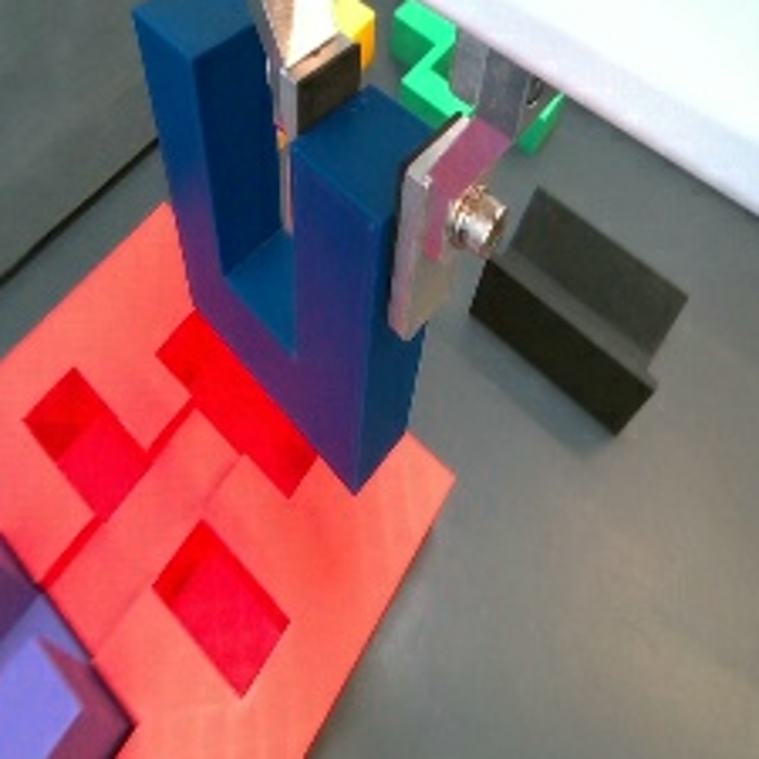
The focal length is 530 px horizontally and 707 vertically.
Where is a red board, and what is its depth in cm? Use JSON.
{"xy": [106, 450], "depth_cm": 32.5}
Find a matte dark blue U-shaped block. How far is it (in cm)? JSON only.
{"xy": [305, 312], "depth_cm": 16.6}
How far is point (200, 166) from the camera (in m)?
0.178
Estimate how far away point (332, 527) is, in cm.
26.9
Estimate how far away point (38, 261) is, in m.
0.395
